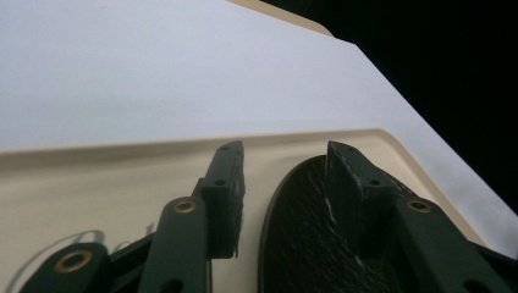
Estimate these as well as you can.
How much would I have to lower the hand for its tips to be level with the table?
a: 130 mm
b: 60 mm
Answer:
b
